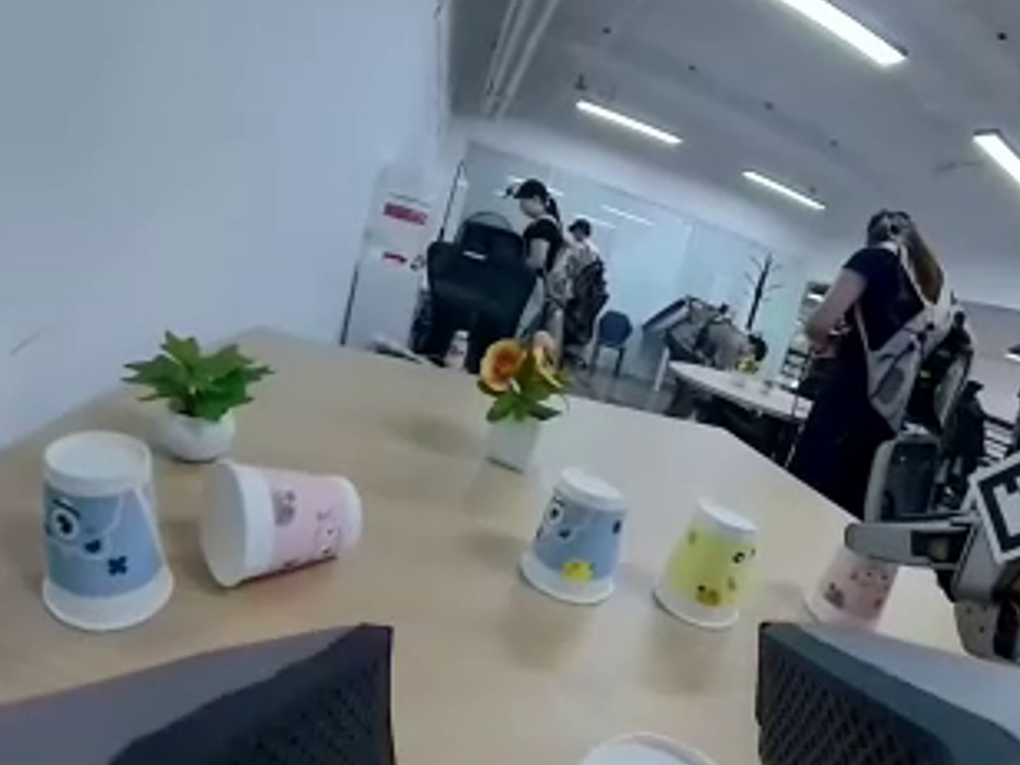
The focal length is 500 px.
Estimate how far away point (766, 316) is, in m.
5.19
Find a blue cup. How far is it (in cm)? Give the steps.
Pixel: (574, 551)
Edge pixels: (539, 521), (618, 557)
Apparent span = √((618 - 539)² + (557 - 521)²) = 87 px
Real span ≈ 6.3 cm
Depth = focal length × real span / apparent span = 500 × 6.3 / 87 = 36.2 cm
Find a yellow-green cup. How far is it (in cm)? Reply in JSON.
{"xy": [707, 574], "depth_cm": 35.7}
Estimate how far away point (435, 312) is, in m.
2.20
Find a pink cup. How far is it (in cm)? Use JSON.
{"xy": [266, 521], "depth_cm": 24.2}
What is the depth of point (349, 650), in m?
0.08
